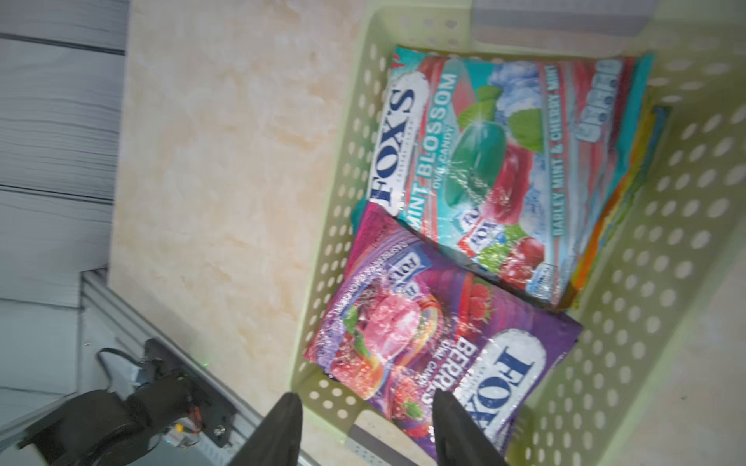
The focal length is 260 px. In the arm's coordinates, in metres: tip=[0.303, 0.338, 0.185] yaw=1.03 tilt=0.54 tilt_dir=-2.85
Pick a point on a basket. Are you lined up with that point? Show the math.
Basket: at (666, 256)
Where the gripper would land: (426, 311)
Gap right in the picture: about 0.130 m
Gap up in the picture: about 0.041 m
Picture right, in the arm's axes = (cos(yaw), sin(yaw)) = (cos(1.03), sin(1.03)) = (0.515, 0.857)
Picture up, in the arm's axes = (-sin(yaw), cos(yaw)) = (-0.857, 0.515)
Move = gap right * picture right + gap up * picture up = 0.130 * (0.515, 0.857) + 0.041 * (-0.857, 0.515) = (0.032, 0.133) m
Goal = tip + move = (0.303, 0.338) + (0.032, 0.133) = (0.335, 0.471) m
Distance to move = sqrt(0.032^2 + 0.133^2) = 0.137 m
Lined up (within 0.02 m)? 0.137 >= 0.02, so no
